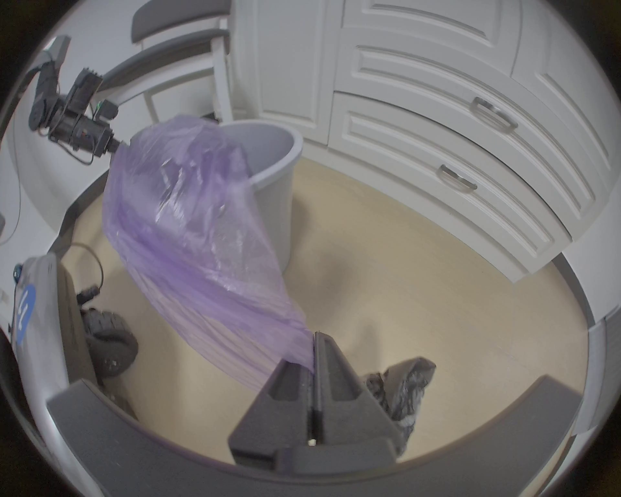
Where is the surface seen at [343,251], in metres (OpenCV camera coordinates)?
(0.076, 0.005, 0.378)

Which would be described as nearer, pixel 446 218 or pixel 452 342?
pixel 452 342

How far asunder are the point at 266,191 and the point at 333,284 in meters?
0.24

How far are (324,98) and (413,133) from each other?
0.28 m

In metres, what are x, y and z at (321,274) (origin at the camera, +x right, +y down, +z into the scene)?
(0.023, 0.052, 0.344)

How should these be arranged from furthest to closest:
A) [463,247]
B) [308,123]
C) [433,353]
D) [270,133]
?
[308,123] > [463,247] > [433,353] > [270,133]

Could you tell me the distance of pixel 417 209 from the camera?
0.46 meters

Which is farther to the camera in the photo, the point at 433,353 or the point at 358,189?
the point at 358,189

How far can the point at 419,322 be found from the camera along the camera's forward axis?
28.9cm

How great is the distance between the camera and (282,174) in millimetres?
141

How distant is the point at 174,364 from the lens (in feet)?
0.71

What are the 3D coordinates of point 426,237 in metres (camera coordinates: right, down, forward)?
(0.332, -0.034, 0.417)

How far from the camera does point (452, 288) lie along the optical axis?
332mm

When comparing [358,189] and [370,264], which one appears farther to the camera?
[358,189]

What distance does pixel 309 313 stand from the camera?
0.30m

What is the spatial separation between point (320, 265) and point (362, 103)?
43.8 centimetres

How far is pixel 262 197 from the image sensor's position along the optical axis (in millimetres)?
147

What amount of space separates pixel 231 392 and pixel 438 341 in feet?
1.32

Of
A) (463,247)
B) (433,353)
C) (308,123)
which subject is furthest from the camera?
(308,123)

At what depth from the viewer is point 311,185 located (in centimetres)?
51.5

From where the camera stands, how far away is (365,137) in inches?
16.27

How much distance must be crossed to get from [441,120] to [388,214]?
0.28 m

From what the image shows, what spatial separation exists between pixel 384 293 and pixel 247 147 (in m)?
0.38
